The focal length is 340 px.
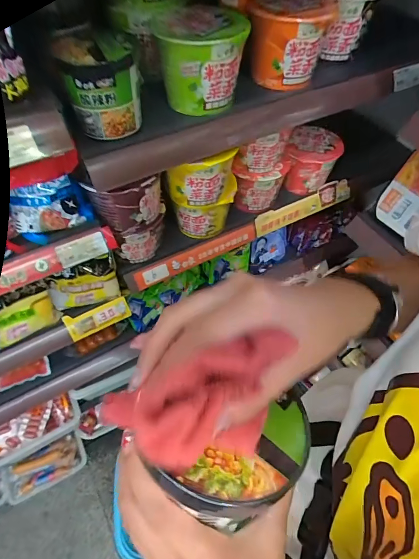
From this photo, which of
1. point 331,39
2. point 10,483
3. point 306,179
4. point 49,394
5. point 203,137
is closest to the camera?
point 203,137

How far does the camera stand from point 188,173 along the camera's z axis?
59.2 cm

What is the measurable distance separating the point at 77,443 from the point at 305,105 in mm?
1184

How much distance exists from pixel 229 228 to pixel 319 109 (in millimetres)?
305

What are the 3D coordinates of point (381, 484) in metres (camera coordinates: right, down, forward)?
(0.117, 0.140, 0.233)

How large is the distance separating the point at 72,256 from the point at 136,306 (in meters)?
0.359

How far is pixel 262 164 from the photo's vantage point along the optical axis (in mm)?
717

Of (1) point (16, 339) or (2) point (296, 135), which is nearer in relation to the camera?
(1) point (16, 339)

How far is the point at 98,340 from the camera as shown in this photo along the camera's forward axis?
36.12 inches

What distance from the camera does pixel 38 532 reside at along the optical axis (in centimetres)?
119.4

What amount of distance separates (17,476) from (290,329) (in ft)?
4.108

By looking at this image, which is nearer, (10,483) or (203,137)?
(203,137)

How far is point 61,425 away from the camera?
964 millimetres

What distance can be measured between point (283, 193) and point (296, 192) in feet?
0.107

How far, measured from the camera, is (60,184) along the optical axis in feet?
1.680

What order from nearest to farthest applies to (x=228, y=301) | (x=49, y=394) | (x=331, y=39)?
(x=228, y=301), (x=331, y=39), (x=49, y=394)

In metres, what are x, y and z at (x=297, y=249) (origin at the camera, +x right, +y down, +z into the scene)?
(0.289, -0.099, 1.123)

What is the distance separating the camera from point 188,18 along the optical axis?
21.26 inches

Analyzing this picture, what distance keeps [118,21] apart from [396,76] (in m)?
0.514

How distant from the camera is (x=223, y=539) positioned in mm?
196

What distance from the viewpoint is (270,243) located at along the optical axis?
41.99 inches

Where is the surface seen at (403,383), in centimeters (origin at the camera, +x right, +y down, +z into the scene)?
(12.7, 6.8, 22.4)
